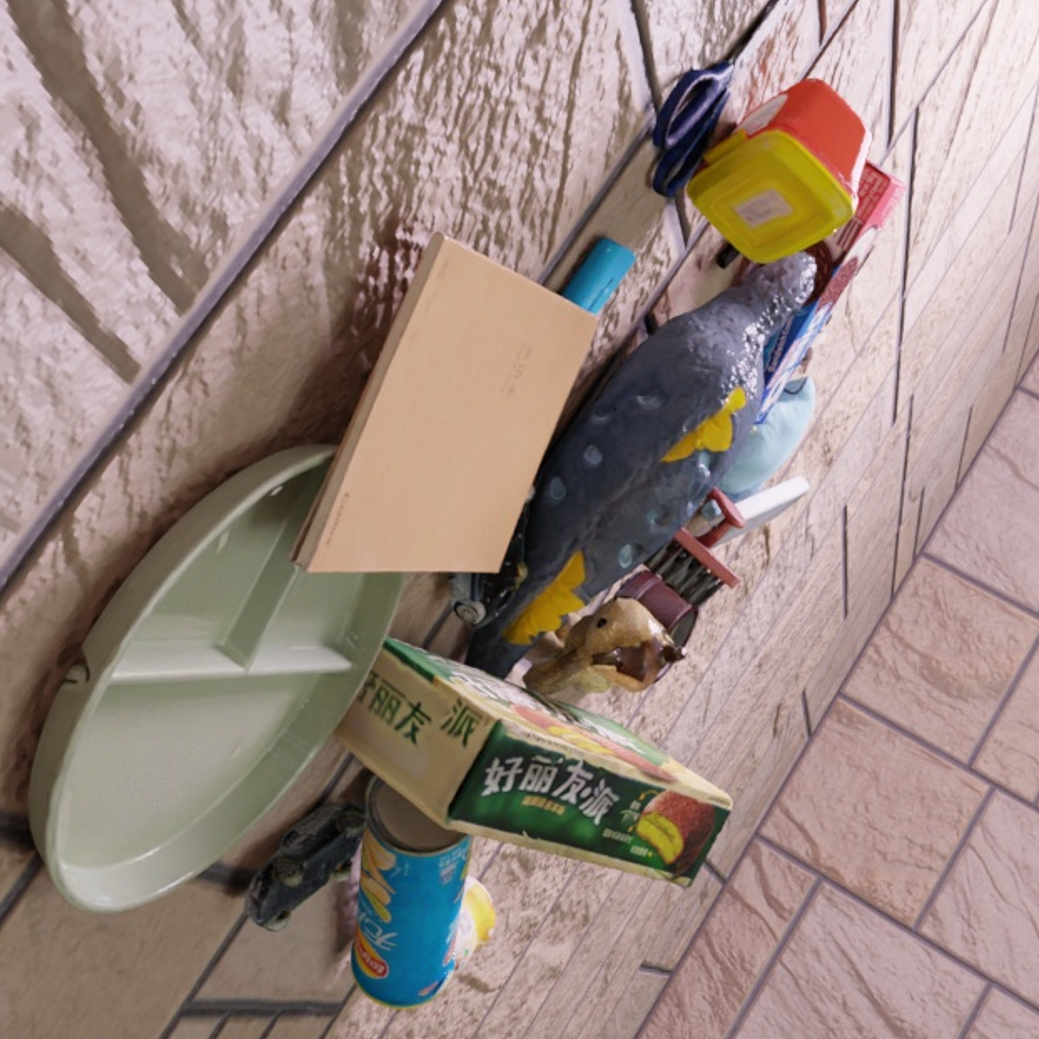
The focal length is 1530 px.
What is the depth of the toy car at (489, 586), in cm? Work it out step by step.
Edges: (530, 495), (470, 626)
Real size parallel to the image plane ≈ 8.1 cm
Size in the image = sqrt((530 - 470)^2 + (626 - 495)^2) = 144 px
Depth = focal length * real size / size in the image = 1530 * 8.1 / 144 = 86.1 cm
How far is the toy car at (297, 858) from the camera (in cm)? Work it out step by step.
Edges: (247, 913), (362, 808)
Real size parallel to the image plane ≈ 8.6 cm
Size in the image = sqrt((362 - 247)^2 + (913 - 808)^2) = 156 px
Depth = focal length * real size / size in the image = 1530 * 8.6 / 156 = 84.3 cm
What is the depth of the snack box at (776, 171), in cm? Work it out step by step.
Edges: (722, 236), (856, 113)
Real size parallel to the image plane ≈ 10.7 cm
Size in the image = sqrt((856 - 722)^2 + (236 - 113)^2) = 182 px
Depth = focal length * real size / size in the image = 1530 * 10.7 / 182 = 90.0 cm
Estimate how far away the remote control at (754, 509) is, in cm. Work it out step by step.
Edges: (683, 536), (805, 478)
Real size parallel to the image plane ≈ 11.6 cm
Size in the image = sqrt((805 - 683)^2 + (536 - 478)^2) = 135 px
Depth = focal length * real size / size in the image = 1530 * 11.6 / 135 = 131.5 cm
